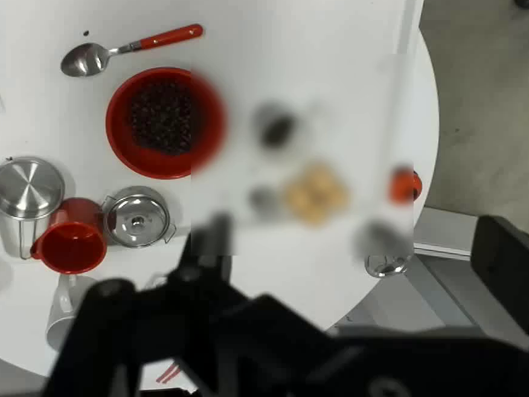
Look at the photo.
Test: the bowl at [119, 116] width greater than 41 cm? No.
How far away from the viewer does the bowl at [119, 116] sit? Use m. Around 0.626 m.
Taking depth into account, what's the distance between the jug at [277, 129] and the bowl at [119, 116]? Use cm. Around 24.3 cm.
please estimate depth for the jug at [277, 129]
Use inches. Around 28.1 in.
